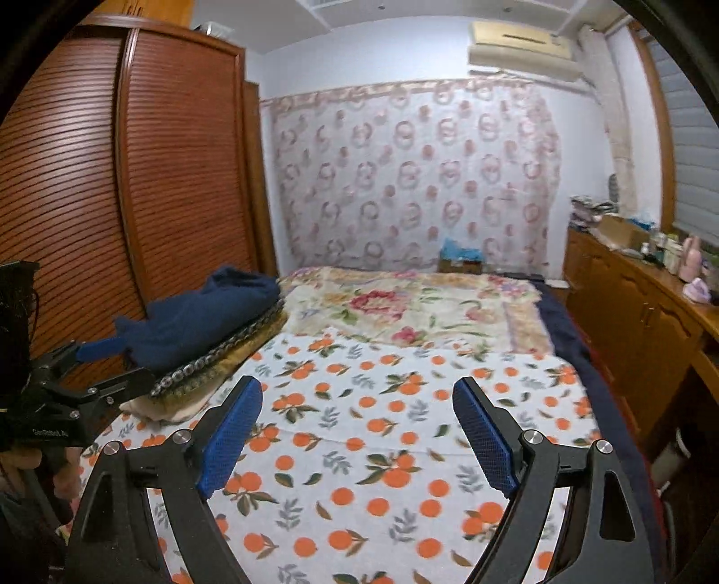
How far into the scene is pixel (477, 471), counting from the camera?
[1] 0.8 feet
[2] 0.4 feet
1
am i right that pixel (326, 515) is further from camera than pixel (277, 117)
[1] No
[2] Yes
1
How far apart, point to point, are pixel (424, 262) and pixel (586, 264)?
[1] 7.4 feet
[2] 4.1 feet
2
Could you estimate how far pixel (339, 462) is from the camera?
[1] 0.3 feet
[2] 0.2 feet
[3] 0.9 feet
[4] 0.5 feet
3
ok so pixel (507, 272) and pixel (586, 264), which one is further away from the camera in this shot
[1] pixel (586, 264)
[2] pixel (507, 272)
2
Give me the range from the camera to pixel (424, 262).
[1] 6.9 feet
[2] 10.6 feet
1
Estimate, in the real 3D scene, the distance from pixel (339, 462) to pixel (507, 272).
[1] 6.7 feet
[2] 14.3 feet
1
